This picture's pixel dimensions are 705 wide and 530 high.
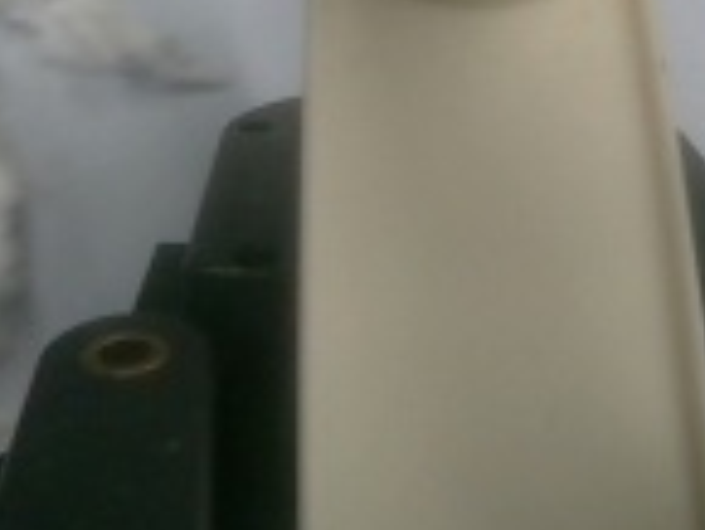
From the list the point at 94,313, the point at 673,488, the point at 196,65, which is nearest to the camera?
the point at 673,488

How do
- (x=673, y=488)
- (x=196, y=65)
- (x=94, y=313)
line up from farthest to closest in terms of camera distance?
1. (x=196, y=65)
2. (x=94, y=313)
3. (x=673, y=488)

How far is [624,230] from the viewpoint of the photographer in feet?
0.266

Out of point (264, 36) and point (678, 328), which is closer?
point (678, 328)

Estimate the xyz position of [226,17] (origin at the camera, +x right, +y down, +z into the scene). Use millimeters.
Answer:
(-26, -52, 216)

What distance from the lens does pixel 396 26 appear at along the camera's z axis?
89mm

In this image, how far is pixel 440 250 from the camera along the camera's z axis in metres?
0.080

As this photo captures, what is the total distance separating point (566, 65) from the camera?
88mm

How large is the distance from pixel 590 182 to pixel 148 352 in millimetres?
36

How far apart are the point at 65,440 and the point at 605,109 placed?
49 millimetres

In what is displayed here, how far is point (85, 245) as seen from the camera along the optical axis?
18.2 centimetres

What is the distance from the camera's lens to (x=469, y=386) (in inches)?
2.98

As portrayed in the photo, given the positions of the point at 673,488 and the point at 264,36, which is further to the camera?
the point at 264,36

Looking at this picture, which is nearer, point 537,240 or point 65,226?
point 537,240

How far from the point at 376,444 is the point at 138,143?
13.2cm

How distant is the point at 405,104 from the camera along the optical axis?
0.086 meters

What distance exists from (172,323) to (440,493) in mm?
22

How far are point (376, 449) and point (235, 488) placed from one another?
1.2cm

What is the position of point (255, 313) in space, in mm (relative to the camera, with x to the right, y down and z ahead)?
(-7, 4, 83)

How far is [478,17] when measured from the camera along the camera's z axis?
0.090m

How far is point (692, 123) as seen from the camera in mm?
273

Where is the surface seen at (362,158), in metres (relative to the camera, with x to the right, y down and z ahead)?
(0.001, -0.009, 0.084)
